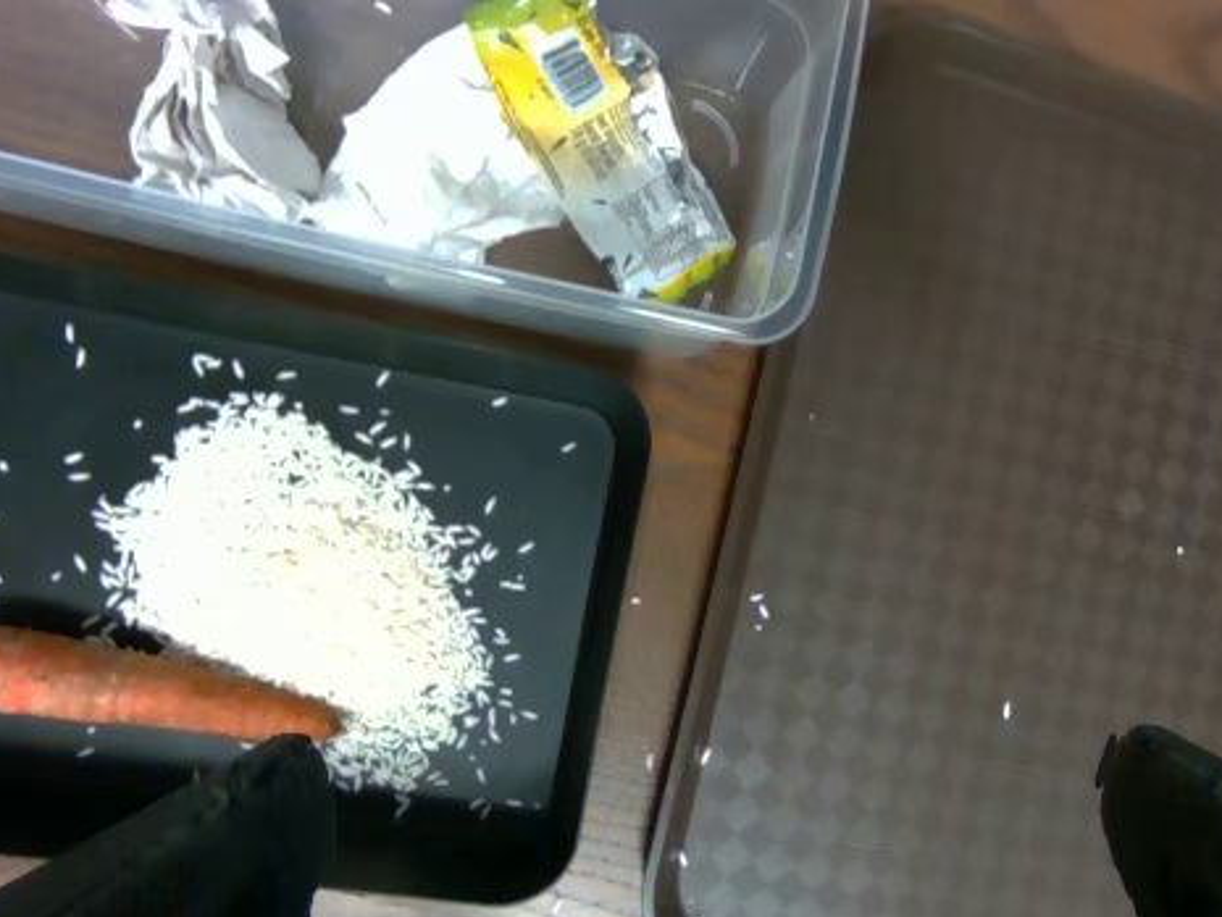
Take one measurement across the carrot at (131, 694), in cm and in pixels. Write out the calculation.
Real size ≈ 2.4 cm
Edge pixels: (127, 723), (137, 652)
Size in pixels = √((137 − 127)² + (723 − 652)²) = 72 px
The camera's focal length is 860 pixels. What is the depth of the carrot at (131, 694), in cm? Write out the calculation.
Depth = focal length × real size ÷ size in pixels = 860 × 2.4 ÷ 72 = 28.7 cm
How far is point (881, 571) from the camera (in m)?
0.355
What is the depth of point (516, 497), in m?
0.331
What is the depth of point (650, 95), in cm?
32.6
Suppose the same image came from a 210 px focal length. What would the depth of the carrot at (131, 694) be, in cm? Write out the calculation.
Depth = focal length × real size ÷ size in pixels = 210 × 2.4 ÷ 72 = 7.0 cm
